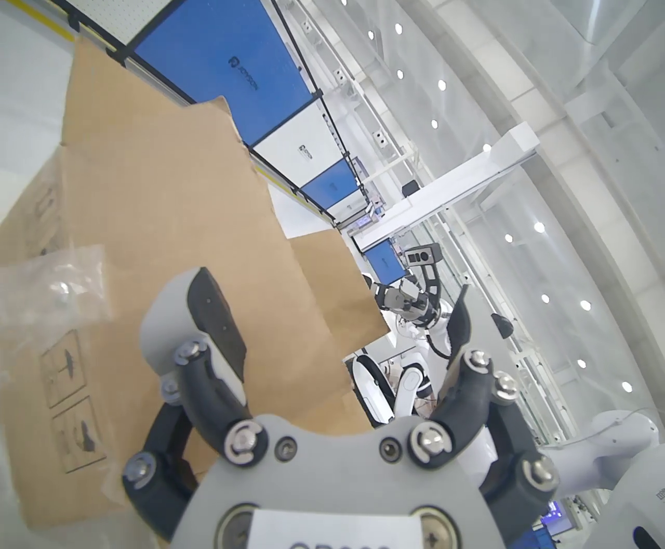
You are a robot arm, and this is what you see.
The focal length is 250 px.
Is the surface at column 513, row 219 more in the foreground than the high white roof at column 520, row 77? Yes or no? -> No
Is the surface at column 545, row 23 more in the foreground than the surface at column 486, row 101? Yes or no? -> Yes
Is the surface at column 402, row 122 more in the foreground than the surface at column 503, row 56? Yes or no? -> No
Tell me the distance from the viewpoint to the surface at column 324, row 79. A rough figure will do. Tell me briefly. -> The surface at column 324, row 79 sits about 6.0 m away.
depth of the surface at column 380, row 144
A rough figure will do. Tell me briefly. -> I'd say 6.3 m.
What is the direct line distance between the high white roof at column 520, row 77 and the surface at column 513, row 219? A rough figure will do. Tell me briefly. -> About 2.8 m, straight-line.
